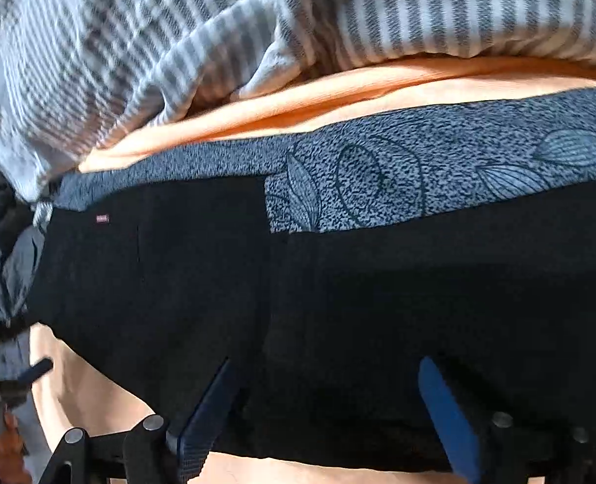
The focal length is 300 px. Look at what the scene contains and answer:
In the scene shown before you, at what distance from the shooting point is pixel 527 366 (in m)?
0.080

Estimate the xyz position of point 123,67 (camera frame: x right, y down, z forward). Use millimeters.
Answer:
(-136, -138, 175)

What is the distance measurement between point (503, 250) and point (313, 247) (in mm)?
92

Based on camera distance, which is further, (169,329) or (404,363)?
(169,329)

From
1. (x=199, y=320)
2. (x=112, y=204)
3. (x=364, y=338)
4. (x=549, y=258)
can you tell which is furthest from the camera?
(x=112, y=204)

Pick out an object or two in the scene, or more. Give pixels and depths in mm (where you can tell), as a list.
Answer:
- black pants (431,302): 113 mm
- grey leaf-patterned band (431,178)
- grey-and-white striped blanket (283,16)

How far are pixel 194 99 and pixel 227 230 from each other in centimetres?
12.4

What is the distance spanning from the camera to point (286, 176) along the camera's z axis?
0.172m

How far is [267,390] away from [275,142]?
14.3 cm

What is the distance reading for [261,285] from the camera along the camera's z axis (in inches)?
6.43

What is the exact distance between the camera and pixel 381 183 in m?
0.138

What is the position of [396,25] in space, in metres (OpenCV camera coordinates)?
(0.052, -0.130, 0.137)

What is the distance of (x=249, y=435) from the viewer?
0.138 meters

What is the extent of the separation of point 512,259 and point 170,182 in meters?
0.225

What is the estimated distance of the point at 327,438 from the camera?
121 mm

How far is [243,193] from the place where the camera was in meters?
0.187

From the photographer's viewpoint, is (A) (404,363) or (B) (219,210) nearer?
(A) (404,363)

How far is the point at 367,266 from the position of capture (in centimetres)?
13.4
